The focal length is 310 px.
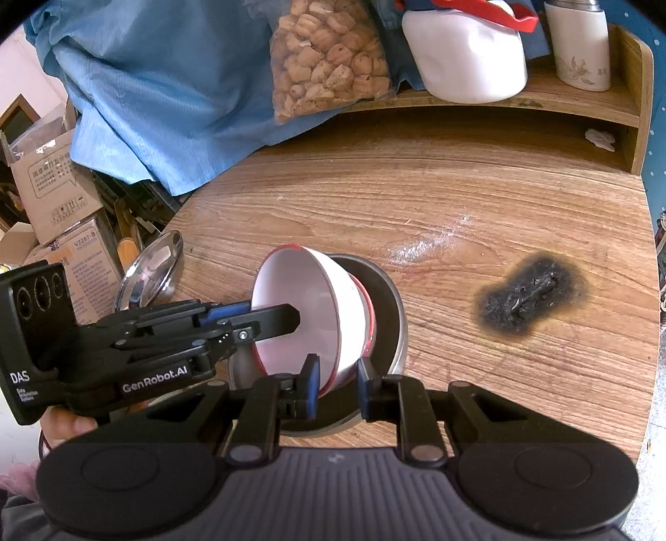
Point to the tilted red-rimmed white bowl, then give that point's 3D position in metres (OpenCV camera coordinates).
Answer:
(307,308), at (-0.016, 0.011, 0.174)

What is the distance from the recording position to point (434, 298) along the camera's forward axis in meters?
0.22

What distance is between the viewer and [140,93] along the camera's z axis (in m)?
0.38

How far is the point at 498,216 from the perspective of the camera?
0.24 m

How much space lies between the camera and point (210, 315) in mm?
191

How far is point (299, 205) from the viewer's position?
36.7 cm

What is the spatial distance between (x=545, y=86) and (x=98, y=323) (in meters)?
0.45

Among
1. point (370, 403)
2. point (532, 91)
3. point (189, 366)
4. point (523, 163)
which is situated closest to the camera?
point (370, 403)

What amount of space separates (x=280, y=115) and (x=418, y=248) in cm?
26.0

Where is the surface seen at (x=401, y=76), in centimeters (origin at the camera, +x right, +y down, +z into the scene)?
(7.3, -24.0, 28.4)

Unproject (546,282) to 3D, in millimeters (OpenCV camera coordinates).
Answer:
(153, -4, 188)

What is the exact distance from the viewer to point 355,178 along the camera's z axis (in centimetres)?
35.2

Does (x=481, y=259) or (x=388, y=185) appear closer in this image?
(x=481, y=259)

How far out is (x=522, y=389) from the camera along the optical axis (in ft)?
0.53

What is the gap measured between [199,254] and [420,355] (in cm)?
34.0

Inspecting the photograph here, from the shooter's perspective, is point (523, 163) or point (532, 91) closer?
point (532, 91)

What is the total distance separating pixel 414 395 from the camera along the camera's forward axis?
0.08 metres

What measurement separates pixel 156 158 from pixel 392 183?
0.43 metres

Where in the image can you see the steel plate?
[390, 308]
